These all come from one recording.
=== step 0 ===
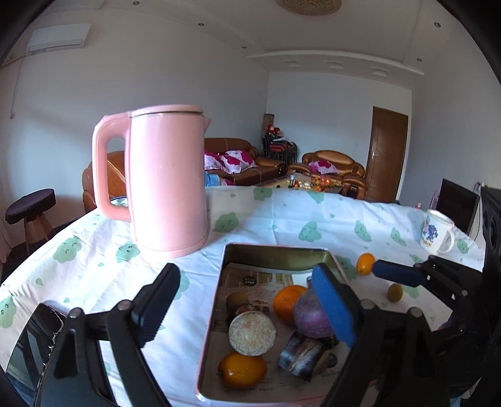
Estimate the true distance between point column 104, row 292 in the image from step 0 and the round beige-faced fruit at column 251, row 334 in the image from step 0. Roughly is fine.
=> 20 cm
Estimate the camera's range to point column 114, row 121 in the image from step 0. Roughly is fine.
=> 20 cm
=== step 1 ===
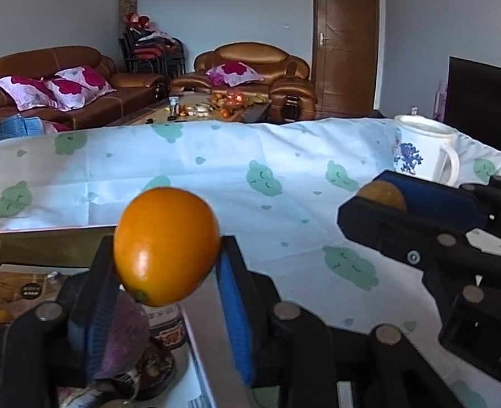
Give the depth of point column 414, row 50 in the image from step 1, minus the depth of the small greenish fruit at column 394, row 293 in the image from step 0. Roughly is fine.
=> 279 cm
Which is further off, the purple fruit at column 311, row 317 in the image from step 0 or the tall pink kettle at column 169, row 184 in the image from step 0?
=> the tall pink kettle
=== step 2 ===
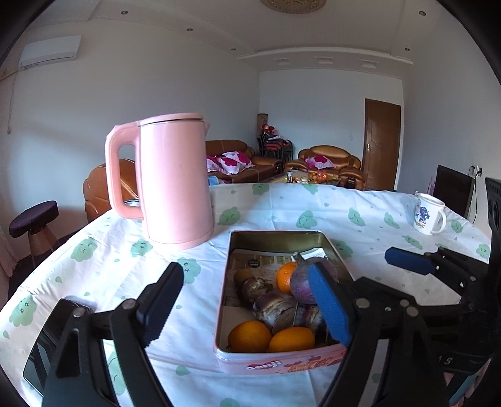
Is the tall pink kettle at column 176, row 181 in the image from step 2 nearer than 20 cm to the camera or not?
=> no
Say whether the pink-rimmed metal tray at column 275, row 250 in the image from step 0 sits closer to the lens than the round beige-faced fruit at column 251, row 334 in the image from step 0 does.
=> no
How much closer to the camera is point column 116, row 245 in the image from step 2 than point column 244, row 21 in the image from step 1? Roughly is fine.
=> 361 cm
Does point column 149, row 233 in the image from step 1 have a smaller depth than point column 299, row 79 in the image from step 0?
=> yes
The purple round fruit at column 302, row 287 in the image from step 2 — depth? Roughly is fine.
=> 17 cm
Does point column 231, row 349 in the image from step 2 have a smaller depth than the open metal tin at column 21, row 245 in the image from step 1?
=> yes
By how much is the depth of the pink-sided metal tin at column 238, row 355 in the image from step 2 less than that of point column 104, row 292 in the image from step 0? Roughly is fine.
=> 8 cm
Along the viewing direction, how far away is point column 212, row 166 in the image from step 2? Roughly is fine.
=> 244 cm
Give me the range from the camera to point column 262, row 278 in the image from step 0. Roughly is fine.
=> 25 cm
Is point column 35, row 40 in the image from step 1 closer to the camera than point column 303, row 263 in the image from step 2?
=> no
